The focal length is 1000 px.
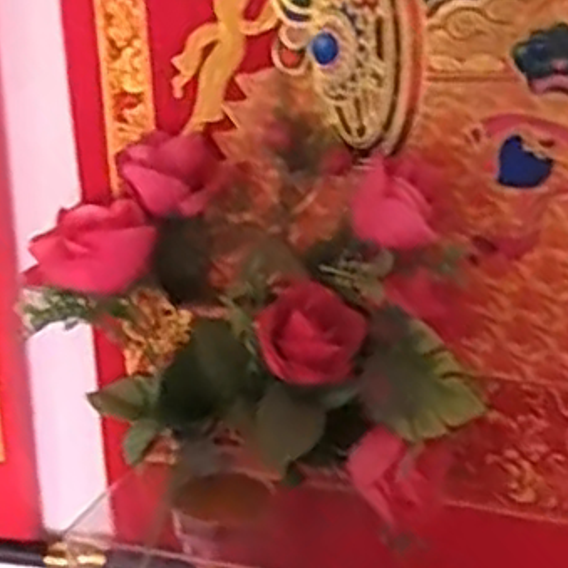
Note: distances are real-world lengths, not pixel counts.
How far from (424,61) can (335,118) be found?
0.214ft

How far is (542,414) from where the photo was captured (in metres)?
0.62

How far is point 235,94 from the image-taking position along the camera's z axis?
0.62 meters

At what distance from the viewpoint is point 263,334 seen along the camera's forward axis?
1.867 feet

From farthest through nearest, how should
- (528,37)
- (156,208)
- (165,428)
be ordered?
(165,428) → (156,208) → (528,37)

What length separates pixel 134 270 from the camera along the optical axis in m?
0.63

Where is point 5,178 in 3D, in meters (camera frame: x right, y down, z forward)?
(-0.192, -0.073, 0.685)

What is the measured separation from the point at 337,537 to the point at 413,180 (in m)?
0.35

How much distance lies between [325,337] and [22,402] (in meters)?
0.26

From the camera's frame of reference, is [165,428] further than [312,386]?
Yes

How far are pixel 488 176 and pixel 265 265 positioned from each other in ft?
0.46

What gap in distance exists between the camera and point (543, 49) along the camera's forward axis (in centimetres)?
55.0

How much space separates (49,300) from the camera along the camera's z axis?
63.9 cm

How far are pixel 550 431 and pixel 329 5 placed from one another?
0.29 metres

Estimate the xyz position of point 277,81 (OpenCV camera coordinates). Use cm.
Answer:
(-0.4, -12.4, 60.8)

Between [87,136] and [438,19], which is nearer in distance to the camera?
[438,19]

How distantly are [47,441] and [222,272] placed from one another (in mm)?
197

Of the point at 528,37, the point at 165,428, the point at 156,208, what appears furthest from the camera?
the point at 165,428

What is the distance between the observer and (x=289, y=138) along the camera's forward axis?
0.61m

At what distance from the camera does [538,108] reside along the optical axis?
1.837ft

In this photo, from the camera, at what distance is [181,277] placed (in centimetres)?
65.2

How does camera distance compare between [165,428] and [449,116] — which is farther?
[165,428]

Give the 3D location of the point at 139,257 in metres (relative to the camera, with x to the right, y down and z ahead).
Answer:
(-0.090, -0.017, 0.622)
